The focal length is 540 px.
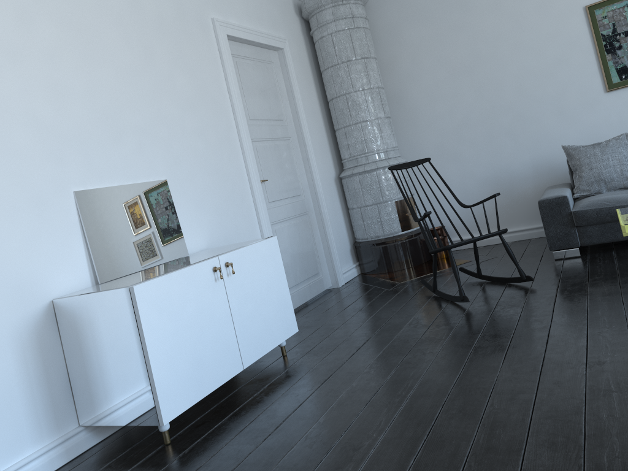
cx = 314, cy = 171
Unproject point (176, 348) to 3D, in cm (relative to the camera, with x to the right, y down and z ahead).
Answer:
(-63, 81, 248)

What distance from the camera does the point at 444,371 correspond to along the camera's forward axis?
2.51 meters

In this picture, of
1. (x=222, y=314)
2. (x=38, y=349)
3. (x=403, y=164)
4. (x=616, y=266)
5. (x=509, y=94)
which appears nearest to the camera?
(x=38, y=349)

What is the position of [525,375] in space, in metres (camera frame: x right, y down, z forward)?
(0.89, 0.86, 2.27)

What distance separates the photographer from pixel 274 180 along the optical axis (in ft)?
15.4

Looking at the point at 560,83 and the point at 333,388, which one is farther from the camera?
the point at 560,83

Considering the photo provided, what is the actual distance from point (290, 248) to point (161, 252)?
5.30 feet

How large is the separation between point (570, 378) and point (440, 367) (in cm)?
61

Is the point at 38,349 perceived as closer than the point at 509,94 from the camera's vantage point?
Yes

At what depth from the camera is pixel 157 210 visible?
3.30 m

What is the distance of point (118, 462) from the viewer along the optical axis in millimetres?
2356

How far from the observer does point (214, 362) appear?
2.67 m

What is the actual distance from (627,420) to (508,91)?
401 centimetres

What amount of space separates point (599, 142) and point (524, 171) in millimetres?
821

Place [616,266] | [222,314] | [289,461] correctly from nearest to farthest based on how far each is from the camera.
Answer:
[289,461], [222,314], [616,266]

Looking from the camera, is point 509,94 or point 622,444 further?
point 509,94

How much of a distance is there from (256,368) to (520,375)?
1.58 metres

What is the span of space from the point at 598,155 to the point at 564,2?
61.6 inches

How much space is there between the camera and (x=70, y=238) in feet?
9.07

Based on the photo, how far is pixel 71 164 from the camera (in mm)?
2867

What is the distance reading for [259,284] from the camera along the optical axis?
313 centimetres

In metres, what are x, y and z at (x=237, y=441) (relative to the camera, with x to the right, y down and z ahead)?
(-0.32, 1.14, 2.28)

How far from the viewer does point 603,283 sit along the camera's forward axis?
3302 millimetres
